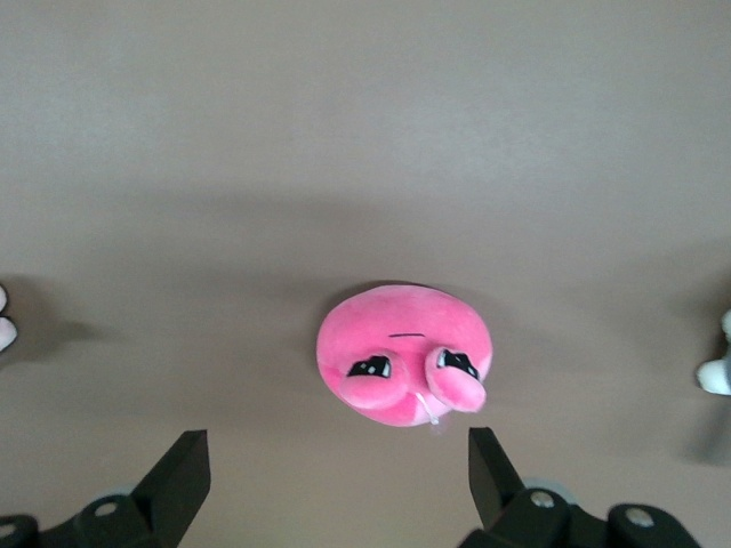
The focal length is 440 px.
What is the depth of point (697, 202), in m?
0.492
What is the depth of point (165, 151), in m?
0.521
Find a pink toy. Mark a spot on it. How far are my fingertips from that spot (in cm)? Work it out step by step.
Where the fingertips would meet: at (339, 436), depth: about 16.4 cm
Pink toy: at (404, 351), depth: about 42.0 cm
Forward = object depth - fingertip depth = 42.0 - 16.4 = 25.6 cm
Right of the fingertips: about 4.5 cm
Down from the fingertips: about 1.2 cm
Total distance = sqrt(forward^2 + right^2 + down^2) = sqrt(25.6^2 + 4.5^2 + 1.2^2) = 26.0 cm
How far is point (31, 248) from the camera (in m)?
0.561
